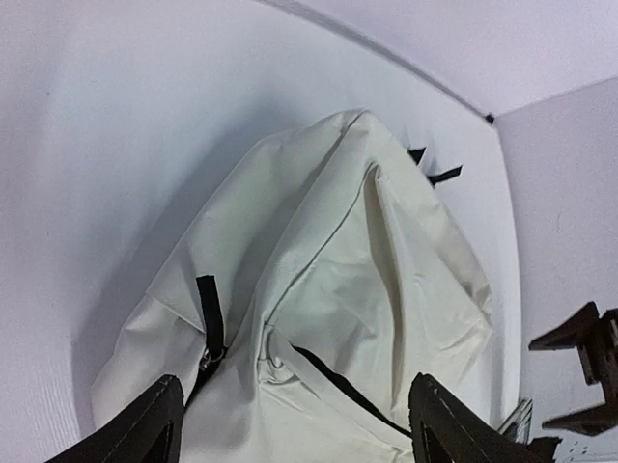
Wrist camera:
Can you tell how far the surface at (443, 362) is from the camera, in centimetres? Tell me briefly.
About 24.0 centimeters.

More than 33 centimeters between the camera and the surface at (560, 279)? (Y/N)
Y

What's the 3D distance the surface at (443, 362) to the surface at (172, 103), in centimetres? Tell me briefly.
Straight line: 31.8 centimeters.

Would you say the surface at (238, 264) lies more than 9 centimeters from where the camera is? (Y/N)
Y

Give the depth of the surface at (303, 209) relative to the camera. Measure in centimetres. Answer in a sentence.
It's roughly 20.4 centimeters from the lens.

